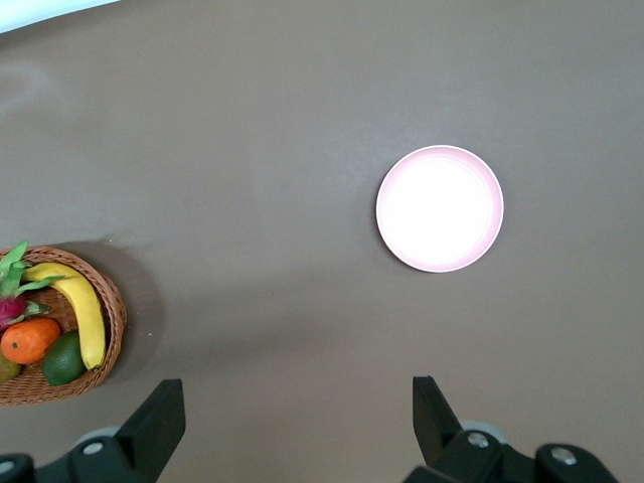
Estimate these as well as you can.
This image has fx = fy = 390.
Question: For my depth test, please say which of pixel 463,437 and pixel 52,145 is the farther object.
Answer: pixel 52,145

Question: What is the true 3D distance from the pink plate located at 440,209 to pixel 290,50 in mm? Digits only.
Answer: 344

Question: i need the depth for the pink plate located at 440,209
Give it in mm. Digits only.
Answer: 614

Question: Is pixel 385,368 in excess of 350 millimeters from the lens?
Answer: yes

